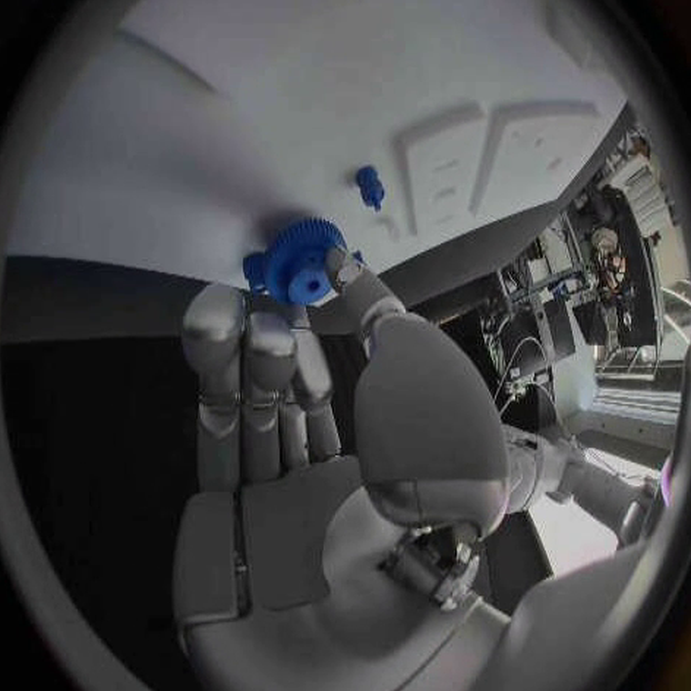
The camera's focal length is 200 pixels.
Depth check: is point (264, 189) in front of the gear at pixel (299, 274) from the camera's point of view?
Yep

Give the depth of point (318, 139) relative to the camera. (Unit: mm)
72 millimetres

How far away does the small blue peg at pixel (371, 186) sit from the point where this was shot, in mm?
95 millimetres

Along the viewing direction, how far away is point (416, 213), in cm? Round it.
14 centimetres

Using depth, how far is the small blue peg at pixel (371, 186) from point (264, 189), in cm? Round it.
6 centimetres

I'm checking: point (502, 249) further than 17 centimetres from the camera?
Yep

